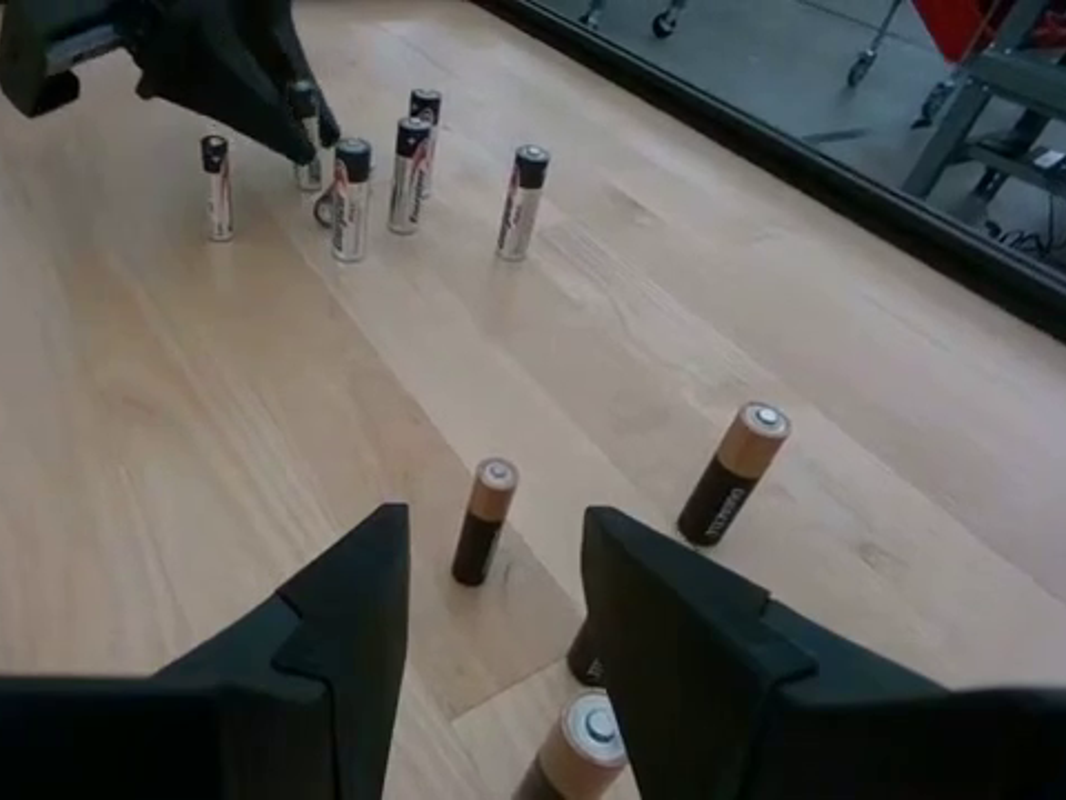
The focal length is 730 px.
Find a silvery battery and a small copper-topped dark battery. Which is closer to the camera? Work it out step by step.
Silvery battery: pixel (529, 165), depth ≈ 28.7 cm
Small copper-topped dark battery: pixel (496, 476), depth ≈ 16.7 cm
Depths: 16.7 < 28.7
Closer to the camera: small copper-topped dark battery
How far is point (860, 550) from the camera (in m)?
0.220
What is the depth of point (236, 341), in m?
0.253
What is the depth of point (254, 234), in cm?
30.5
